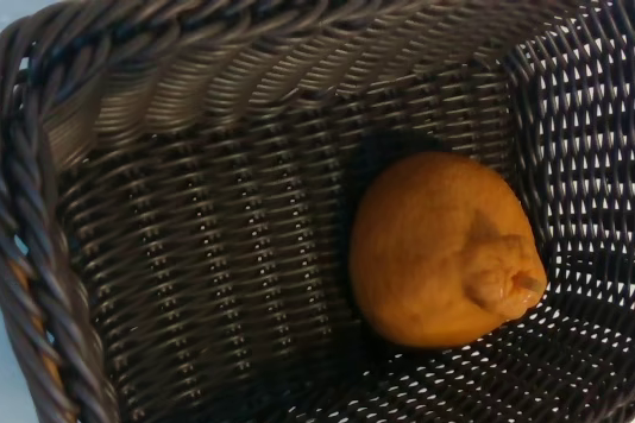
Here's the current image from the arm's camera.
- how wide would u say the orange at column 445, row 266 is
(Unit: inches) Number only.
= 2.1
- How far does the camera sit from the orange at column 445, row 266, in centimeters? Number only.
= 16.7
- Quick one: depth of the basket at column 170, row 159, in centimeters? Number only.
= 16.3
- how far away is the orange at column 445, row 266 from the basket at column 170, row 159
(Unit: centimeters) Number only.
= 7.9
